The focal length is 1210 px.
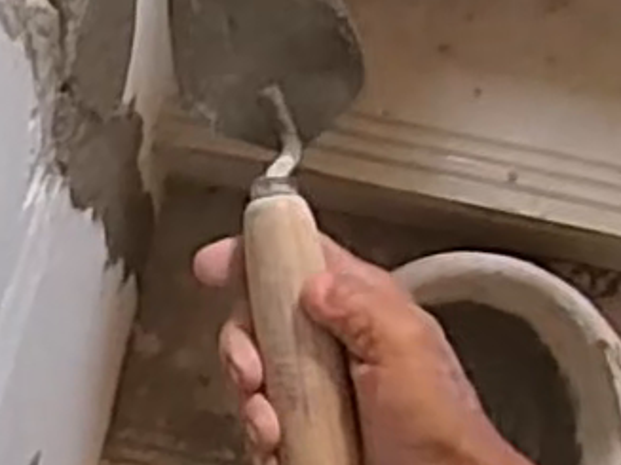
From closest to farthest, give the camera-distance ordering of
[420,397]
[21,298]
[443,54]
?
[420,397] < [21,298] < [443,54]

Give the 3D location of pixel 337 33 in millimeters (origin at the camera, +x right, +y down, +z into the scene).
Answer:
(11, -84, 507)

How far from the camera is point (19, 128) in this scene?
1.679ft

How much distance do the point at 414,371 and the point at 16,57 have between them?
201 millimetres

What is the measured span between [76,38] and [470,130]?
0.435m

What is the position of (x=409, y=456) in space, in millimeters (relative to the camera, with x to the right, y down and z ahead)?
(37, 85, 467)

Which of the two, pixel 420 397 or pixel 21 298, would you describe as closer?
pixel 420 397

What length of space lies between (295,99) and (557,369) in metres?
0.543

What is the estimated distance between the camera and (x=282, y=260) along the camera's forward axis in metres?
0.488

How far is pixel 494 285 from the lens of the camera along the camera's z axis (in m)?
0.940

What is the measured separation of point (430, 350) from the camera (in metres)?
0.469

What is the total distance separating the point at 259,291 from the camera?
0.492m

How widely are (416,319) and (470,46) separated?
0.501 m

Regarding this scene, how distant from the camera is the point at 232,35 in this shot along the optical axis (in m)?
0.528

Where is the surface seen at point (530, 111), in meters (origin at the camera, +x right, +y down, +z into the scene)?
(0.170, -0.094, 0.946)

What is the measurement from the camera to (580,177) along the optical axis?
954mm

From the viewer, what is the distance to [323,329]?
0.481 m

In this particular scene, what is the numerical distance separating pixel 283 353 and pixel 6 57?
161 mm

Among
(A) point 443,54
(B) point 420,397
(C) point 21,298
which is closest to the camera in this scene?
(B) point 420,397

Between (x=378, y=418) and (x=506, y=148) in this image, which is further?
(x=506, y=148)

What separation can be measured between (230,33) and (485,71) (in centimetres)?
44.8

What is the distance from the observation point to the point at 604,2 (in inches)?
37.41

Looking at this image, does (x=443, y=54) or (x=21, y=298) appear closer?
(x=21, y=298)
